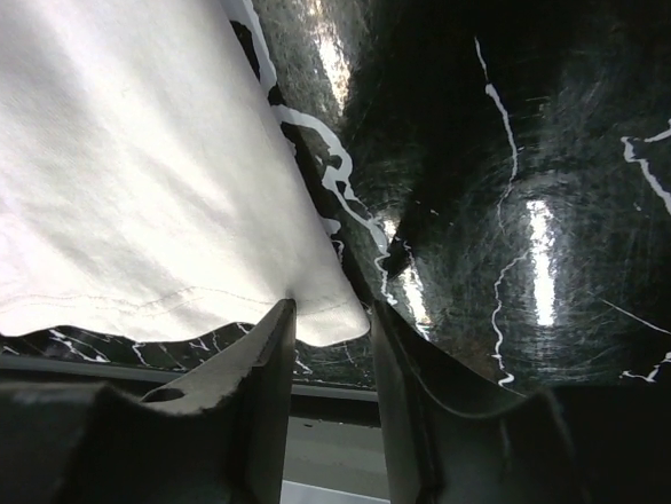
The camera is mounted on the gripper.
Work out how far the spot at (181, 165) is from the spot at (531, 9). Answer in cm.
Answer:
Approx. 9.2 centimeters.
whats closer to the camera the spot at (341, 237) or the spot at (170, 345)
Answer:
The spot at (341, 237).
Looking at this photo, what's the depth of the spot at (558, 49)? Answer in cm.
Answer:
Approx. 8.7 centimeters.
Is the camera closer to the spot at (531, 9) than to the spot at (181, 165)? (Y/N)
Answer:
Y.
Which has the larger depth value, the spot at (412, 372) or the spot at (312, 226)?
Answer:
The spot at (312, 226).
